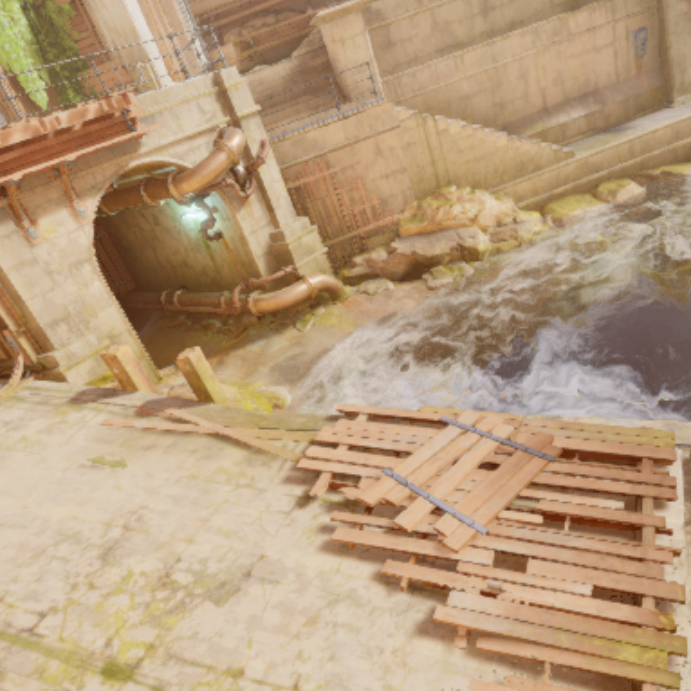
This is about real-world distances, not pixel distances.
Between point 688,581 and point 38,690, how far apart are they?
7.34 meters

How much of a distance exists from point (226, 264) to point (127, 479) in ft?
32.0

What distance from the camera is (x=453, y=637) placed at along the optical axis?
19.3 ft

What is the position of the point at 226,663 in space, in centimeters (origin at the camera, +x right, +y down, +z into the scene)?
(-133, 357, 613)

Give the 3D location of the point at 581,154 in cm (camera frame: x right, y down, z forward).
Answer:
(772, -605, 1925)

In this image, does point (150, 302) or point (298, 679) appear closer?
point (298, 679)

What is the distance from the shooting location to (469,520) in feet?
22.9

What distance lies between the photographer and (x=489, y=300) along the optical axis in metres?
16.0

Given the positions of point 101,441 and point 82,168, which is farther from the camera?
point 82,168

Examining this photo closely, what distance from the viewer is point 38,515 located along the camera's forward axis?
9.06 m

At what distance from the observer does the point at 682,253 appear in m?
14.9

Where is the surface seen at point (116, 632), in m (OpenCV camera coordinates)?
(-2.75, 3.47, 6.74)

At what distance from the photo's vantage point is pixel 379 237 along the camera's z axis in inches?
731

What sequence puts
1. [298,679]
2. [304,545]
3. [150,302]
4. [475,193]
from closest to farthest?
1. [298,679]
2. [304,545]
3. [475,193]
4. [150,302]

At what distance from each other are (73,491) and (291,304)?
27.8ft

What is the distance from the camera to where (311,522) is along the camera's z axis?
7.91m

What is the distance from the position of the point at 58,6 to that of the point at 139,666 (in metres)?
23.6

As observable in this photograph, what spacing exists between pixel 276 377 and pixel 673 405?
29.9ft

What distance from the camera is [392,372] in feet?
47.6

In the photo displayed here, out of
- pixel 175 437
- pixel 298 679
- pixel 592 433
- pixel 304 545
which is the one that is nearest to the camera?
pixel 298 679

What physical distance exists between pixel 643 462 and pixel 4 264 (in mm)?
12465

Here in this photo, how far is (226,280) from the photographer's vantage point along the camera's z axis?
18626mm

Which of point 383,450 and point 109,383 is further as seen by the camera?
point 109,383
